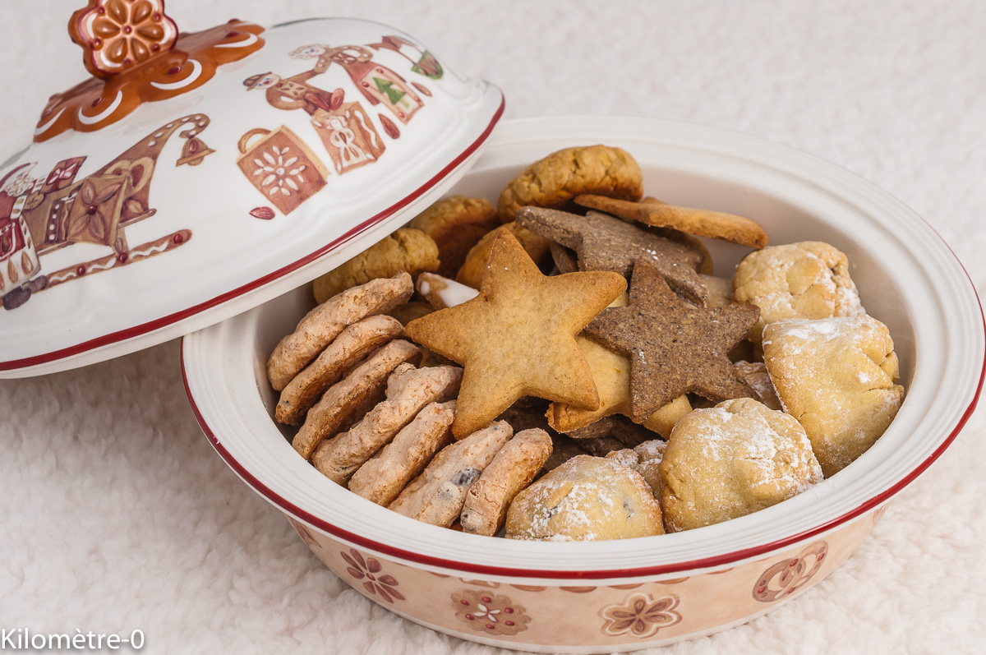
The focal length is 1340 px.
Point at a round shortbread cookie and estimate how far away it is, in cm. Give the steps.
Location: (734, 463)
Opposite edges: (661, 491), (807, 438)
Size in the image = √((807 − 661)² + (491 − 438)²) = 155 px
Physical size ≈ 4.7 cm
Distance from the camera = focal length × physical size ÷ size in the image = 1340 × 4.7 ÷ 155 = 40.6 cm
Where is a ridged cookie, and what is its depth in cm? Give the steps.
Location: (334, 365)
Opposite edges: (274, 418), (389, 316)
Size in the image = √((389 − 274)² + (418 − 316)²) = 154 px
Physical size ≈ 5.0 cm
Distance from the camera = focal length × physical size ÷ size in the image = 1340 × 5.0 ÷ 154 = 43.5 cm
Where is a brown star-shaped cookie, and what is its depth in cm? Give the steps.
Location: (518, 334)
Opposite edges: (453, 425), (606, 271)
Size in the image = √((606 − 453)² + (425 − 271)²) = 217 px
Physical size ≈ 7.0 cm
Distance from the camera = focal length × physical size ÷ size in the image = 1340 × 7.0 ÷ 217 = 43.2 cm
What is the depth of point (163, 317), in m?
0.424
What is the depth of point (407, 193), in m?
0.450
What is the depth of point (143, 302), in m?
0.424
